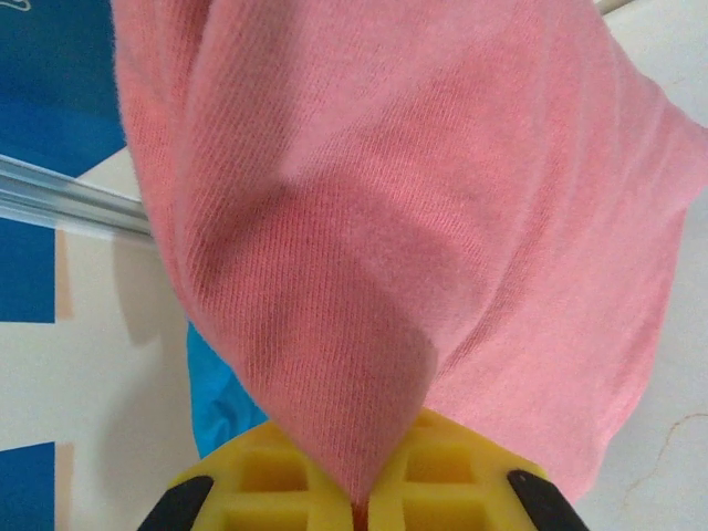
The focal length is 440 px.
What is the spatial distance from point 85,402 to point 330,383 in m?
0.451

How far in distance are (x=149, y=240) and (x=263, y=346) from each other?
1.722ft

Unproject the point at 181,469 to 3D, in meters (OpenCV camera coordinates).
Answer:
(-0.192, 0.228, 0.480)

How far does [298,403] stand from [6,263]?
1.494 feet

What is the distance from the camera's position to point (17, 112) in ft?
1.114

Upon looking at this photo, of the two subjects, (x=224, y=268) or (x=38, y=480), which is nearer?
(x=224, y=268)

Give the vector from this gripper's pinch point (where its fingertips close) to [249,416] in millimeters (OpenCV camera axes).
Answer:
(-88, 90, 264)

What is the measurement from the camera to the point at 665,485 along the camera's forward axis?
0.276 meters

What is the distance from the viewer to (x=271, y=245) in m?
0.066

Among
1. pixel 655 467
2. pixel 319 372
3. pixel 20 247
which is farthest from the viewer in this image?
pixel 20 247

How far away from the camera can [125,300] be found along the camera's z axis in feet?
1.600

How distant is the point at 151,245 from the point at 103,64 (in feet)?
0.872

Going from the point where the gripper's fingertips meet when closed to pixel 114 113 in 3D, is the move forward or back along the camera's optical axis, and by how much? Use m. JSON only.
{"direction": "forward", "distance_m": 0.266}

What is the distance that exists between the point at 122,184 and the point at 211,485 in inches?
18.70

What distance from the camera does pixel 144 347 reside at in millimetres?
489

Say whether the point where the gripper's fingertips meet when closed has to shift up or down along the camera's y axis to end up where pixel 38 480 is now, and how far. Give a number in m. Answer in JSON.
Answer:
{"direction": "down", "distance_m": 0.148}

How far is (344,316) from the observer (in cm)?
6.6

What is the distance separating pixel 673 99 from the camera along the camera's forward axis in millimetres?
308

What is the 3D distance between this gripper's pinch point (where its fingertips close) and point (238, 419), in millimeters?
301

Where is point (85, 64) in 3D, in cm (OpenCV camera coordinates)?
(-19.3, -14.3, 30.8)

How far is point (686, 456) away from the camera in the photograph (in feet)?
0.894

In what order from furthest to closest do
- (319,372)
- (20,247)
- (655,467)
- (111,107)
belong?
(20,247) > (111,107) > (655,467) > (319,372)

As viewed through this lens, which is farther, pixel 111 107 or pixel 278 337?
pixel 111 107

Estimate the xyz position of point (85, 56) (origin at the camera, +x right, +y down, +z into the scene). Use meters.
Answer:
(-0.189, -0.146, 0.302)

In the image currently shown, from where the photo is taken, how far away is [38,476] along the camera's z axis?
1.201ft
